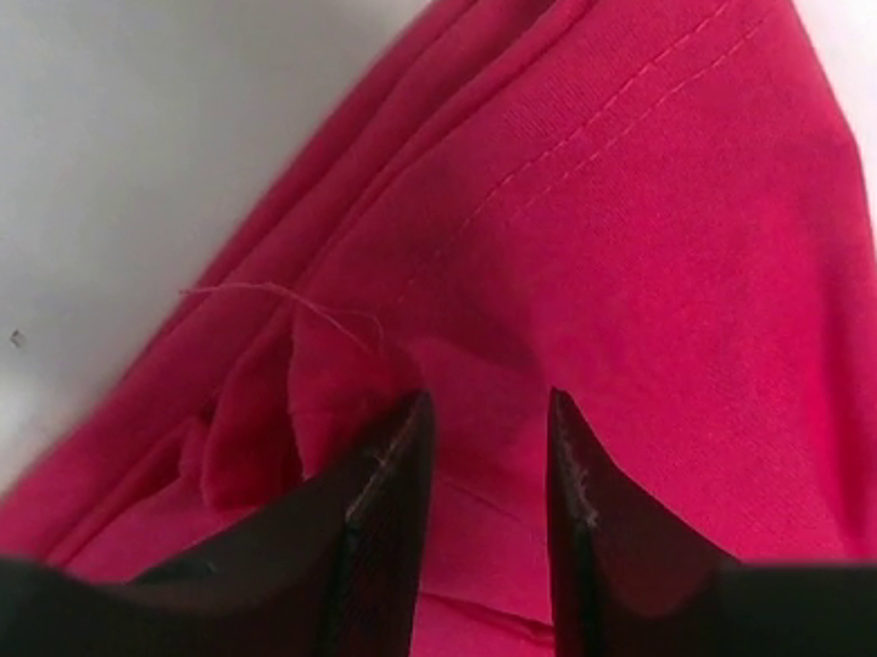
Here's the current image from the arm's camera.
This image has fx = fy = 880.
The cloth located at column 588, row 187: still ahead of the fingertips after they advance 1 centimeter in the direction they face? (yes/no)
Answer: yes
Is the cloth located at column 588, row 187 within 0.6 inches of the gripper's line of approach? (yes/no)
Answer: no
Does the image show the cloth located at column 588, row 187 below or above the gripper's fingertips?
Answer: above
